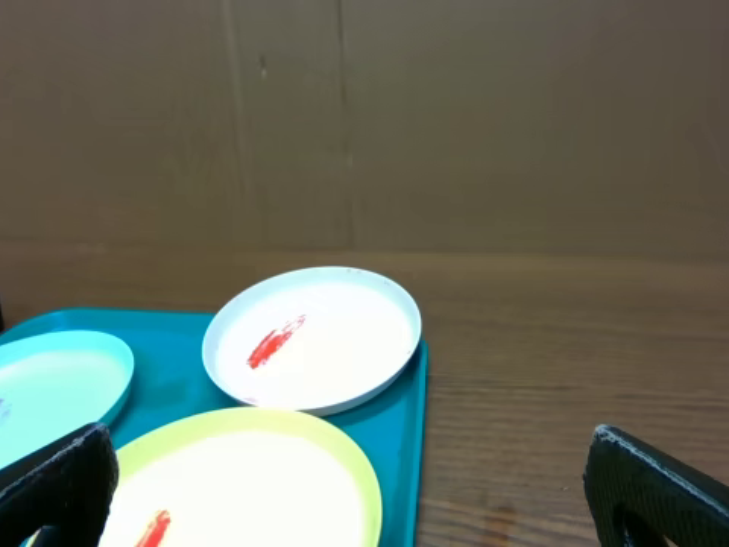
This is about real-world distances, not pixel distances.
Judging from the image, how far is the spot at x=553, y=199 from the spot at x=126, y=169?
approximately 57.6 centimetres

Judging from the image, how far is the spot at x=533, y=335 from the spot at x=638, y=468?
approximately 38.7 centimetres

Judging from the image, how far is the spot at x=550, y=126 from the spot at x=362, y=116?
approximately 21.6 centimetres

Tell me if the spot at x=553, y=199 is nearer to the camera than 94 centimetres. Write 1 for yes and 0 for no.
1

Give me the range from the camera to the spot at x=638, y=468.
approximately 8.0 centimetres

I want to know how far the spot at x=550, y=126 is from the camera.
approximately 55.6 centimetres

